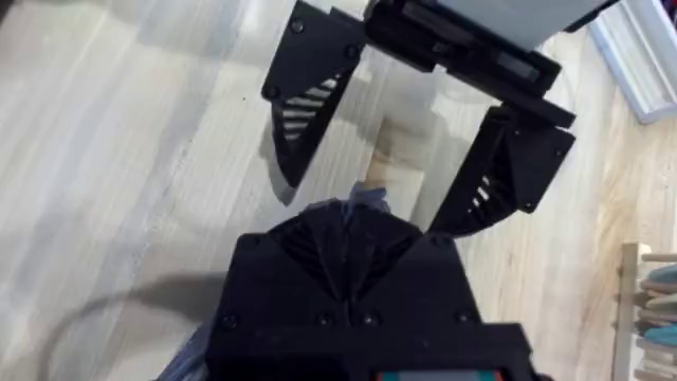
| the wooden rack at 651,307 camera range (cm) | 32.6 |
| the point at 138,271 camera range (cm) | 27.1 |
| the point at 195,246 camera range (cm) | 28.2 |
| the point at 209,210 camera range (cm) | 28.9 |
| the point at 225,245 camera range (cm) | 28.7 |
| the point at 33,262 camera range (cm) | 25.7 |
